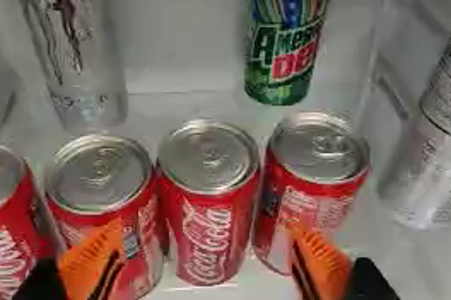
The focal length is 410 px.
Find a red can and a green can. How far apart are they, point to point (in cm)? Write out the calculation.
Red can: pixel (207, 198), depth ≈ 20.8 cm
Green can: pixel (287, 31), depth ≈ 33.9 cm
Gap across the image ≈ 14.6 cm
Depth gap = 33.9 − 20.8 = 13.1 cm
Straight-line distance = √(gap across the image² + depth gap²) = √(14.6² + 13.1²) = 19.6 cm
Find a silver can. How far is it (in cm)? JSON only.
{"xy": [72, 31], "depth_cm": 29.3}
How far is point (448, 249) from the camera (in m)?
0.303
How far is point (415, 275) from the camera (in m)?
0.293
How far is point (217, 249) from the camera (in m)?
0.241
